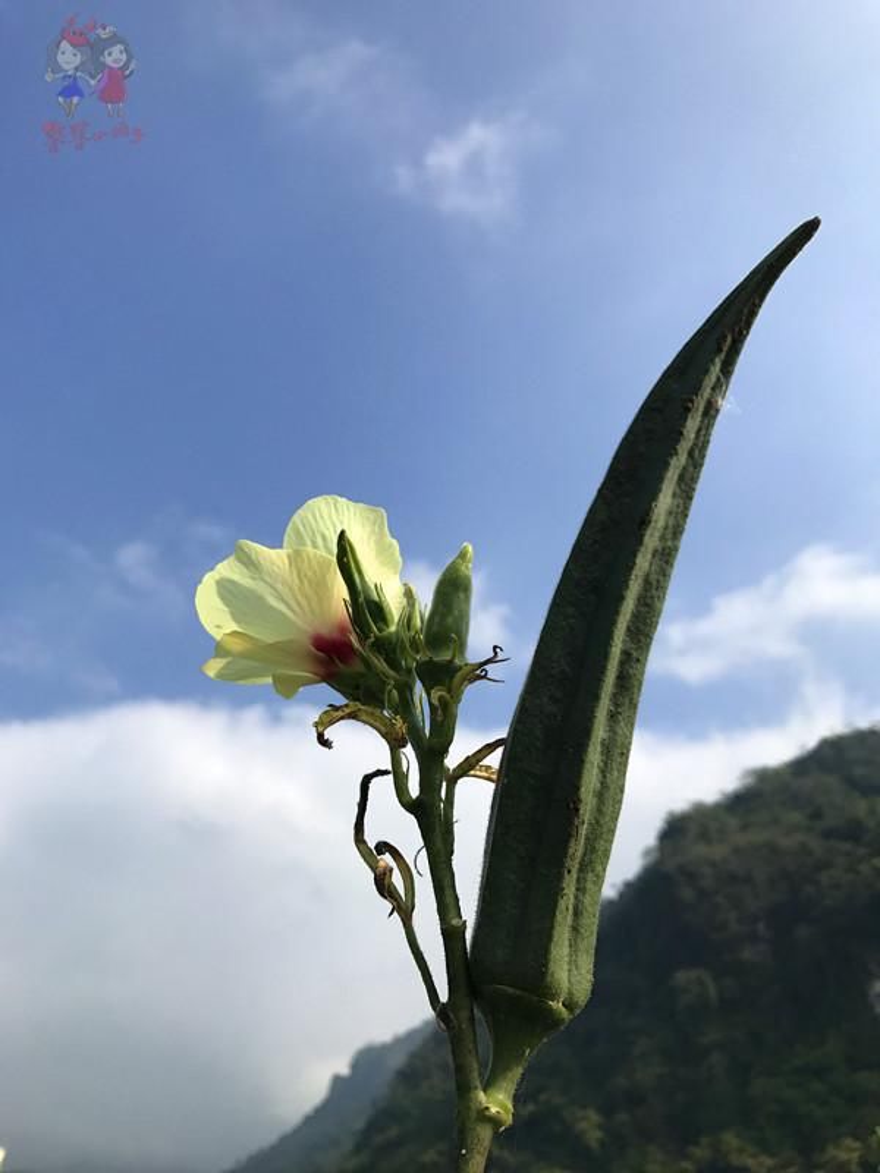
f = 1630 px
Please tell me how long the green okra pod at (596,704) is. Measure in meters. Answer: Tip to tip, the green okra pod at (596,704) measures about 0.188 m.
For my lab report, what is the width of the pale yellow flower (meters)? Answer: The pale yellow flower is approximately 0.054 m in width.
